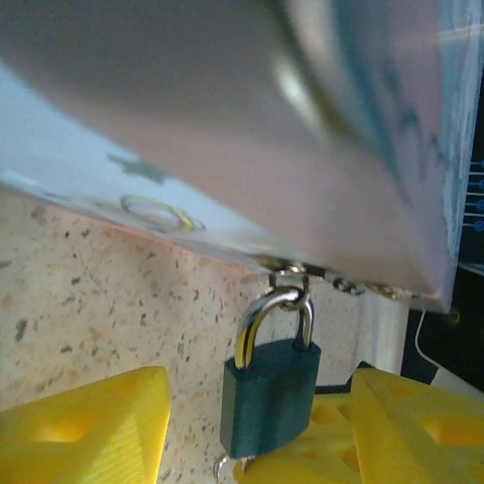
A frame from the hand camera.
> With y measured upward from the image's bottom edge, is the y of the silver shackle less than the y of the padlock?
no
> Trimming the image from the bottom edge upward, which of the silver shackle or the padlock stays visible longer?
the silver shackle
